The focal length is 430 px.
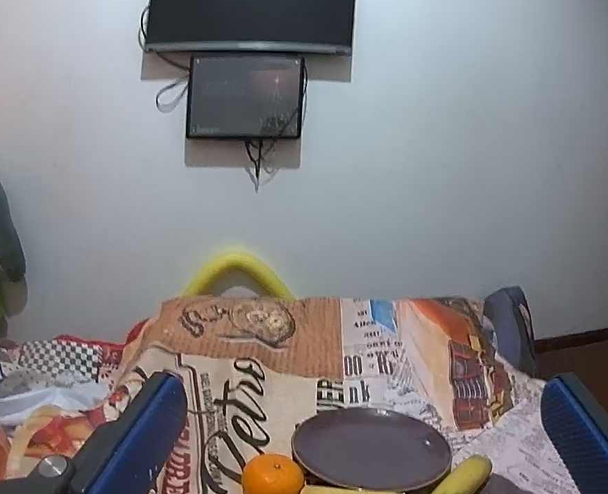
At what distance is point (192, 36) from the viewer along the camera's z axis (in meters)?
1.294

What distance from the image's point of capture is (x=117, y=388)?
51.2 cm

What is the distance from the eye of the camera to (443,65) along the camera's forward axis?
58.41 inches

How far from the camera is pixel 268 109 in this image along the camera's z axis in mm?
1377

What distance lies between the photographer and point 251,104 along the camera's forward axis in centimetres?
136.7

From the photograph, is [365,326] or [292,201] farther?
[292,201]

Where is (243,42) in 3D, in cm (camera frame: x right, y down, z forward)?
(-22.3, -68.5, 132.0)

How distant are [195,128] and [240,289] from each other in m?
0.601

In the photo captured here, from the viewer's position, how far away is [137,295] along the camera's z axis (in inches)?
60.48

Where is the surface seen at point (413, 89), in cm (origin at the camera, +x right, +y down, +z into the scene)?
(39.7, -59.8, 149.3)

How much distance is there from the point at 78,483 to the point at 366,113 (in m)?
1.547

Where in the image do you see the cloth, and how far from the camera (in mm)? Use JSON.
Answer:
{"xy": [253, 383], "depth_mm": 614}

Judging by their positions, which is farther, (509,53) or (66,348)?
(509,53)

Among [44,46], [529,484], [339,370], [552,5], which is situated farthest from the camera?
[552,5]

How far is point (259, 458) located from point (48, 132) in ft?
4.826

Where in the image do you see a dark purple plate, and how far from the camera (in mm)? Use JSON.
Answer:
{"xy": [371, 449], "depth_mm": 489}

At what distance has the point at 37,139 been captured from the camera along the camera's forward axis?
1.354 m

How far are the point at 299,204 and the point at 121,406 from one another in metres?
1.140

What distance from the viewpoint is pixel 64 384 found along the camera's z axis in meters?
0.765
